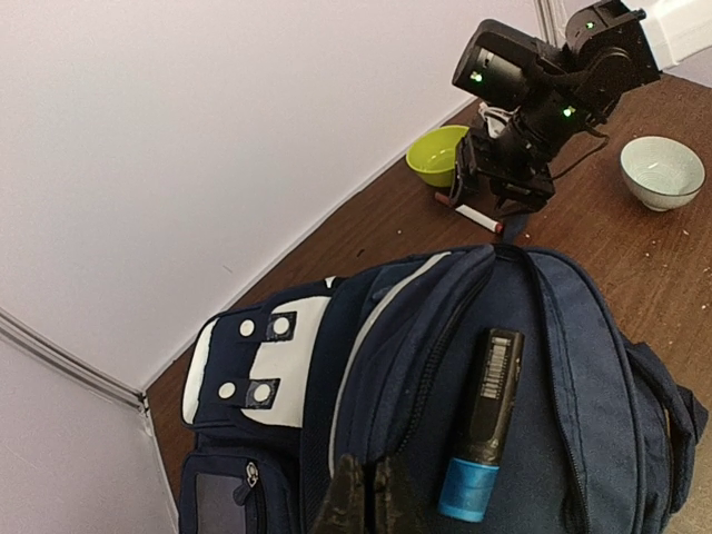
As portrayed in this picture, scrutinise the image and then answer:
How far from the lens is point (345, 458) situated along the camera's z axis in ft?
0.287

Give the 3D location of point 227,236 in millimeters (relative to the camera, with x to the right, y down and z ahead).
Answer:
(-216, -66, 558)

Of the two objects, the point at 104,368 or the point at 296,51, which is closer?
the point at 296,51

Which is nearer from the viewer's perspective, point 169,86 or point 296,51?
point 169,86

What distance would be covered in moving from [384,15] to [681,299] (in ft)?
1.905

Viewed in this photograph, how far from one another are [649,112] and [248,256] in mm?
713

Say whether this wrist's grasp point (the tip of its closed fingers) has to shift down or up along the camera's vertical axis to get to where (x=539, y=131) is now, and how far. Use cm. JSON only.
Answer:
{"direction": "up", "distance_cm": 18.7}

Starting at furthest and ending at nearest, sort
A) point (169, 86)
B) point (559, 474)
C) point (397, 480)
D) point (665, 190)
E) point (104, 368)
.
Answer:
point (104, 368), point (169, 86), point (665, 190), point (559, 474), point (397, 480)

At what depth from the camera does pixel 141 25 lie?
338 millimetres

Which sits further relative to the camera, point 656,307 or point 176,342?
point 176,342

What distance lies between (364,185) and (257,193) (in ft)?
0.606

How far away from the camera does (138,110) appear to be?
39.3cm

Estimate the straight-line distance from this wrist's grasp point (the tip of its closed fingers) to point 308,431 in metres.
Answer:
0.129

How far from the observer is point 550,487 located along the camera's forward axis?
0.154 metres

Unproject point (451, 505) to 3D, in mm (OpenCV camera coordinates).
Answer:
(42, 112, 158)

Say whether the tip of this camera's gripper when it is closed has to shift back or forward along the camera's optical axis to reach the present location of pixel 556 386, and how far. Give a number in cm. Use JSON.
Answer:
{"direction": "forward", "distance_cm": 7.5}

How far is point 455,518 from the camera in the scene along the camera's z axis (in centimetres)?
15.7

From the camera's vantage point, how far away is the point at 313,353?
24.3 cm

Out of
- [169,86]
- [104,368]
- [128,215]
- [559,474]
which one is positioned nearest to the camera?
[559,474]

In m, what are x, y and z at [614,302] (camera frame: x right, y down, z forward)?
(0.263, 0.024, 0.334)

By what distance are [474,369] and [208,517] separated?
281 millimetres

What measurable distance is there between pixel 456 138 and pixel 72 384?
2.416 feet

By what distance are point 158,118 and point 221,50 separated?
0.125 meters

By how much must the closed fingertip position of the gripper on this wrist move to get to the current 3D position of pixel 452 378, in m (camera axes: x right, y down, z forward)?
(0.046, 0.001, 0.099)

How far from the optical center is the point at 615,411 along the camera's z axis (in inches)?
6.44

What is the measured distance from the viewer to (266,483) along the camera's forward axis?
0.815 ft

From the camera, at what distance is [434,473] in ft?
0.568
